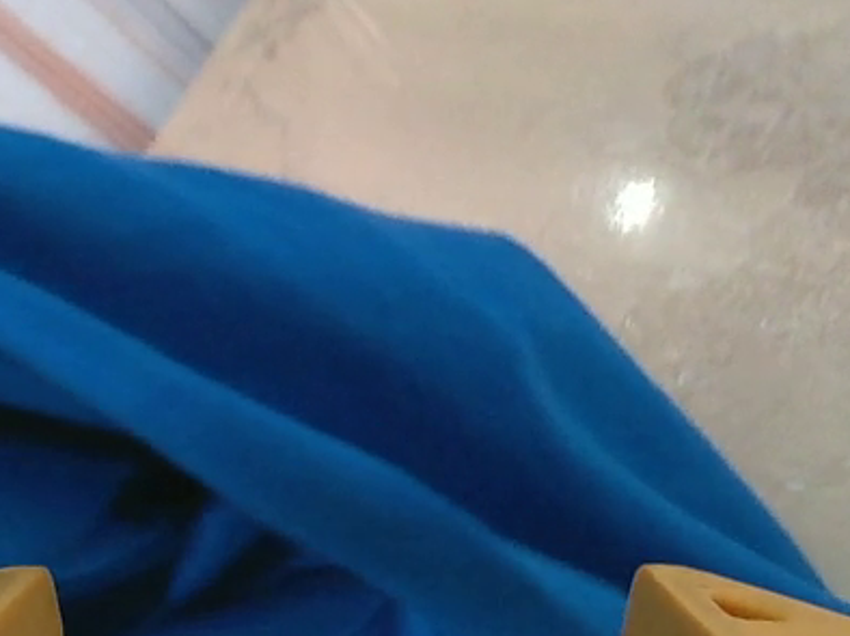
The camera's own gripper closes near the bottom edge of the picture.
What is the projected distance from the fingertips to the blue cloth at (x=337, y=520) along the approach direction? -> 1.0in
